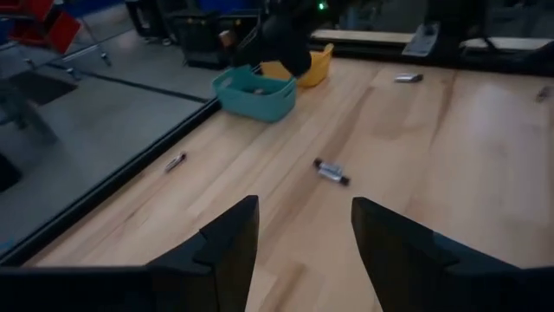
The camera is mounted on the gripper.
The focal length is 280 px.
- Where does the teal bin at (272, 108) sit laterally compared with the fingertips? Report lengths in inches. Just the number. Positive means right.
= -0.9
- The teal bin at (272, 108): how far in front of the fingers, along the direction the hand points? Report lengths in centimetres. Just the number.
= 38.8
